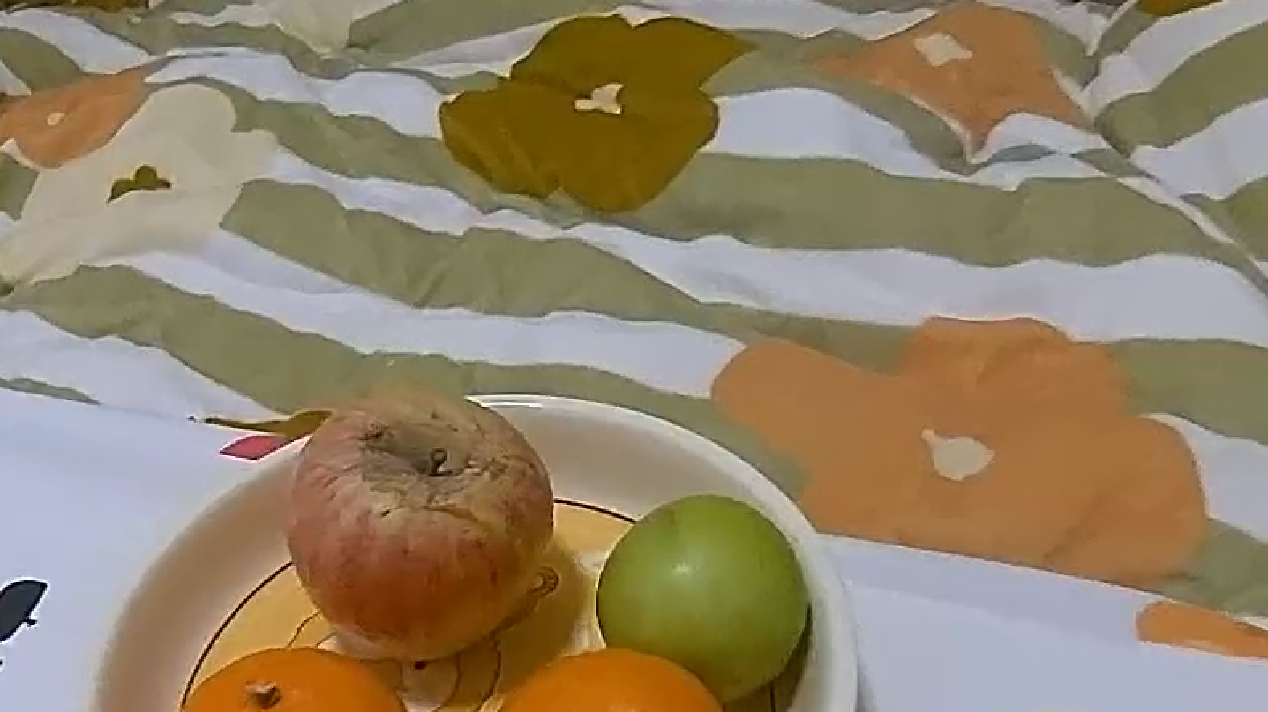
**Question:** Which way would a fan aimed from the green fruit at (703, 593) at the red apple push the air, right or left as seen by the camera?
**Answer:** left

**Question:** Sweeping your eyes across from the left edge, would the red apple be seen before or after the midpoint?
**Answer:** before

